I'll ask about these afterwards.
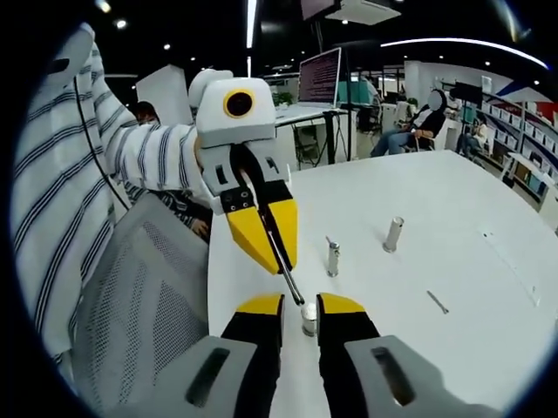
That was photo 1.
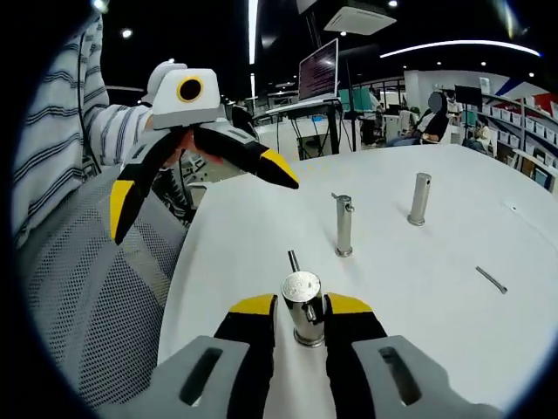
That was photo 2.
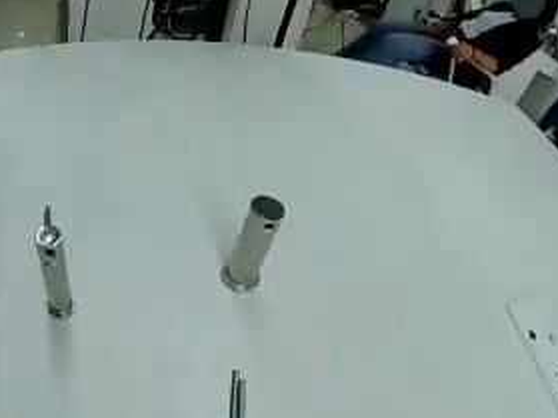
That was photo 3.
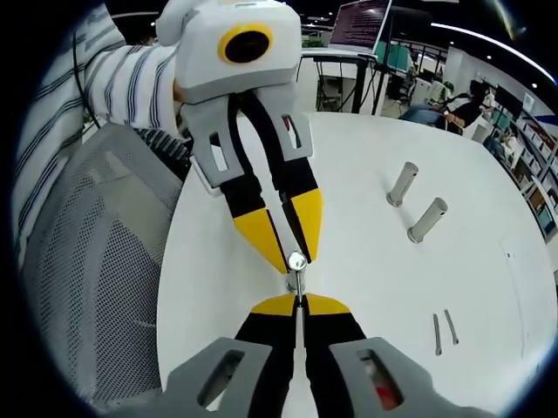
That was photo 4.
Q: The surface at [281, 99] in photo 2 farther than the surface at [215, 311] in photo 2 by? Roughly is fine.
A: About 462 centimetres.
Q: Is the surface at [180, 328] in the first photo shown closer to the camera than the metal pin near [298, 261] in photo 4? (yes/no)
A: No.
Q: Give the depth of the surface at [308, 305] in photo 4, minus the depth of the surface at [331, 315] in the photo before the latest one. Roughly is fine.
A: -18 centimetres.
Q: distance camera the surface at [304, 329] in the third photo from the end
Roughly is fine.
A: About 10 centimetres.
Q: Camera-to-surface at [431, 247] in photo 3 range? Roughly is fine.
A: About 37 centimetres.
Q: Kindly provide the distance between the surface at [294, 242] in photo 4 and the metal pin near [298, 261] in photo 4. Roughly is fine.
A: About 8 centimetres.
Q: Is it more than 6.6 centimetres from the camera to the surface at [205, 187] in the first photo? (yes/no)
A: Yes.
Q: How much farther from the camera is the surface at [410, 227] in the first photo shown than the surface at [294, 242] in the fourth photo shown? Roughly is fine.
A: 12 centimetres.
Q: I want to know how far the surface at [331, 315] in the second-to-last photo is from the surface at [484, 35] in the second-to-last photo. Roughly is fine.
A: About 209 centimetres.
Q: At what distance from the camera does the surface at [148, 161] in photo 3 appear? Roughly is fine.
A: About 33 centimetres.
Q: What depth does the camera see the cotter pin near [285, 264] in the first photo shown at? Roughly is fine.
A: About 12 centimetres.
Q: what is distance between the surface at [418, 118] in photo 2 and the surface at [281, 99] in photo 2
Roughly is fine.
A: About 382 centimetres.
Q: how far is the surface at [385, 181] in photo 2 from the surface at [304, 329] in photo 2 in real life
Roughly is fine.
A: About 31 centimetres.
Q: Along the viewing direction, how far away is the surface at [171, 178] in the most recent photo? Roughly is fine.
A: About 25 centimetres.
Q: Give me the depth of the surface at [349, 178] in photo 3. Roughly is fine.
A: About 40 centimetres.
